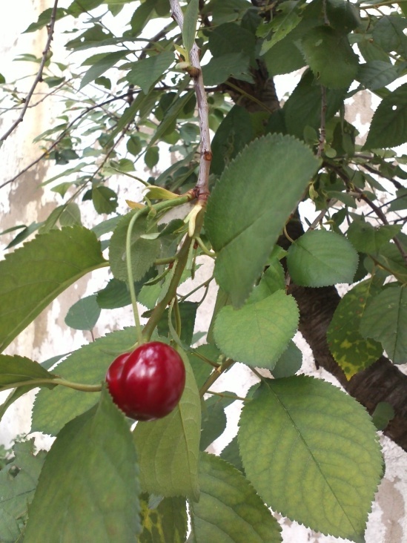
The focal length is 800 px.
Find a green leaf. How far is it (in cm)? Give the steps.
Position in the image: (255, 208)
Endpoints: (222, 288), (285, 136)
Apparent size = √((285 − 222)² + (288 − 136)²) = 165 px
Real size ≈ 4.4 cm
Depth = focal length × real size ÷ apparent size = 800 × 4.4 ÷ 165 = 21.3 cm
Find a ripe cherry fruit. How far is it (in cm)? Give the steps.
Position in the image: (147, 381)
Endpoints: (118, 406), (179, 354)
Apparent size = √((179 − 118)² + (406 − 354)²) = 80 px
Real size ≈ 2.1 cm
Depth = focal length × real size ÷ apparent size = 800 × 2.1 ÷ 80 = 21.0 cm
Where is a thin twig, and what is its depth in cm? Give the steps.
Position in the image: (322, 123)
Endpoints: (320, 157), (322, 84)
Apparent size = √((322 − 320)² + (157 − 84)²) = 73 px
Real size ≈ 3.4 cm
Depth = focal length × real size ÷ apparent size = 800 × 3.4 ÷ 73 = 37.3 cm
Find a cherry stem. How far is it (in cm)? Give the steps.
Position in the image: (129, 265)
Endpoints: (138, 344), (160, 202)
Apparent size = √((160 − 138)² + (344 − 202)²) = 144 px
Real size ≈ 4.3 cm
Depth = focal length × real size ÷ apparent size = 800 × 4.3 ÷ 144 = 23.9 cm
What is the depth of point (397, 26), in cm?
41.5
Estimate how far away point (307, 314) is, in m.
0.492
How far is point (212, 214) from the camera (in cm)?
23.1
